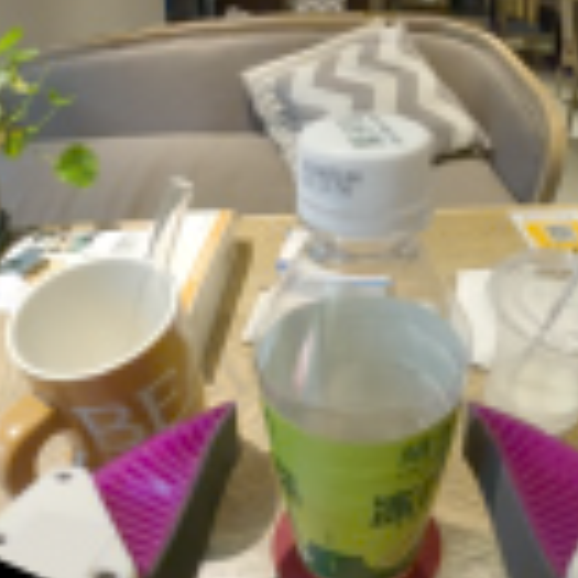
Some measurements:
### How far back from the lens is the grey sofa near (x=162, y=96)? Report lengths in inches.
Roughly 52.9 inches

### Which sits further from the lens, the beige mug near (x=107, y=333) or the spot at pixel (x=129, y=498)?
The beige mug near (x=107, y=333)

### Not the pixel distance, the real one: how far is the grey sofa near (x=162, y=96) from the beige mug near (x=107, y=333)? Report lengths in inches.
Roughly 50.4 inches

